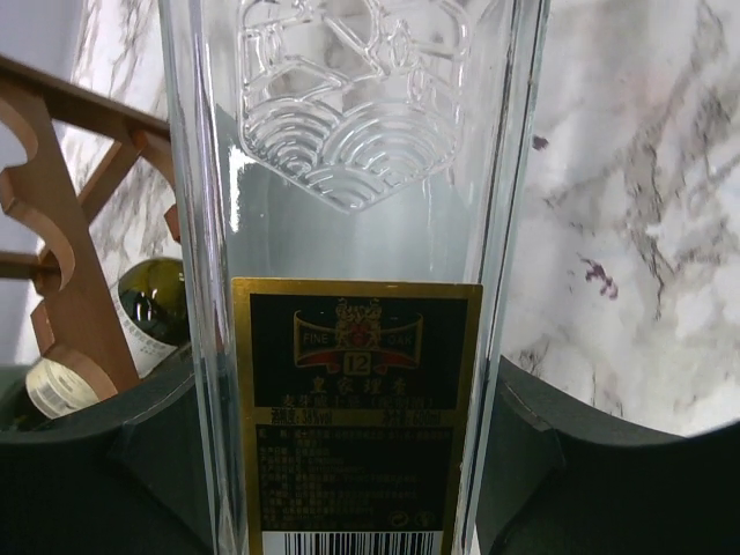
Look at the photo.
[request] Camera-to-black-and-gold label seen at (356, 427) range?
Options: 119 mm | 65 mm | 218 mm
[reply] 65 mm
[request] Am I right that the surface at (289, 411) is closer to the camera than the surface at (128, 184), or not?
Options: No | Yes
[reply] Yes
[request] What distance separates the surface at (685, 364) from the camera?
Options: 440 mm | 215 mm
[reply] 215 mm
[request] In this picture, how far from the camera is the surface at (139, 143)?
Options: 388 mm | 177 mm | 849 mm | 1859 mm
[reply] 388 mm
